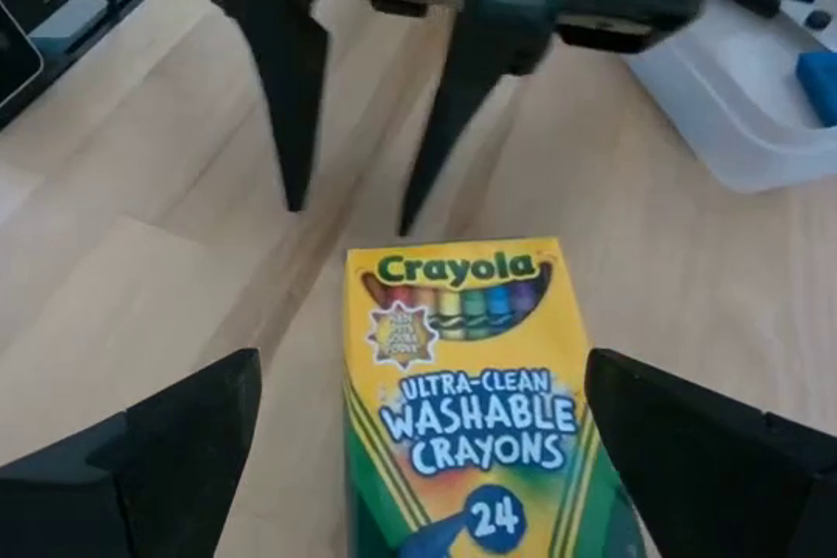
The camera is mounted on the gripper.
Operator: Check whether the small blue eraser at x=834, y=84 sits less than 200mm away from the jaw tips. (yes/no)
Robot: No
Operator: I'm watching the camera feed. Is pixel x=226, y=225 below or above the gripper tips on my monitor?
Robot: Above
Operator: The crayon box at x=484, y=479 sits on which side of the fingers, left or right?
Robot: Right
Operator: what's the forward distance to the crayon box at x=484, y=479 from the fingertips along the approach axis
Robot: 7mm
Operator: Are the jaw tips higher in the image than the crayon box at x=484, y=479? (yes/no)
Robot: Yes
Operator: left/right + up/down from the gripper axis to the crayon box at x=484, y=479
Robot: 18mm right, 38mm down
